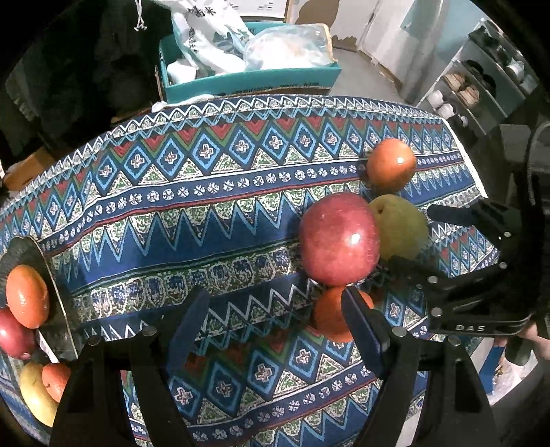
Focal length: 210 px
How far does the camera sit from the surface at 222,192? Answer: Estimated at 18.6 centimetres.
How far does the camera sit from the surface at 307,96? Answer: Estimated at 22.6 centimetres.
How far does the camera sit from the surface at 207,224? Answer: Estimated at 17.2 centimetres.
How far does the camera sit from the surface at 319,237? Answer: Estimated at 13.5 centimetres.
